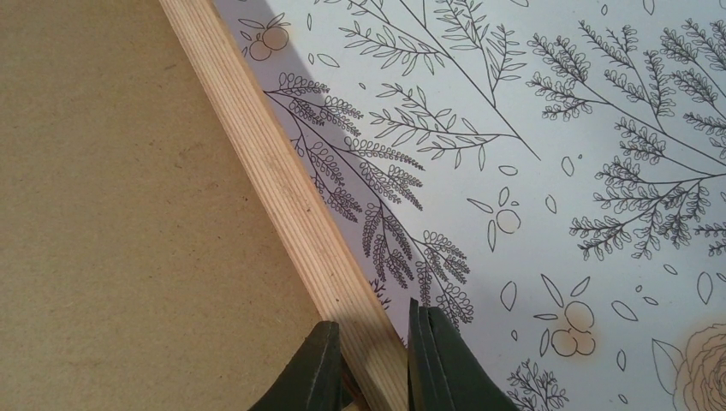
> Distance from camera: which is greater, the rail at pixel x=282, y=188 or pixel x=688, y=175?
Pixel x=688, y=175.
> dist the rail at pixel x=282, y=188 to pixel x=316, y=246? [centimeters]
1.9 centimeters.
> Is the camera closer to pixel x=316, y=246 than to pixel x=687, y=45? Yes or no?
Yes.
> Let me know the depth of pixel x=651, y=298. [centimeters]
11.6 centimeters.
> Measure the straight-line distance from pixel x=688, y=175 to pixel x=92, y=96. [centimeters]
20.2 centimeters.
